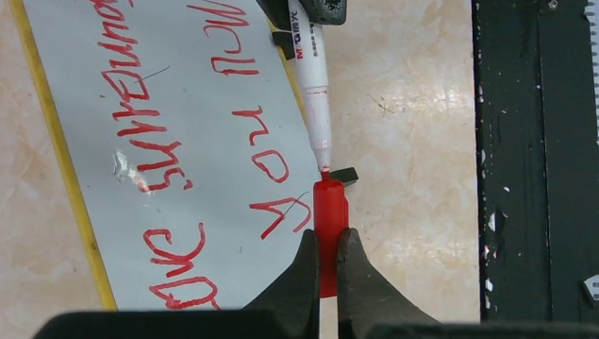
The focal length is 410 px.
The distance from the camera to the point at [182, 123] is 11.8 in.
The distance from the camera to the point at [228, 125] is 12.8 in.
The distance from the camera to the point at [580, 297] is 14.2 in.
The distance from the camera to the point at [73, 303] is 16.2 in.
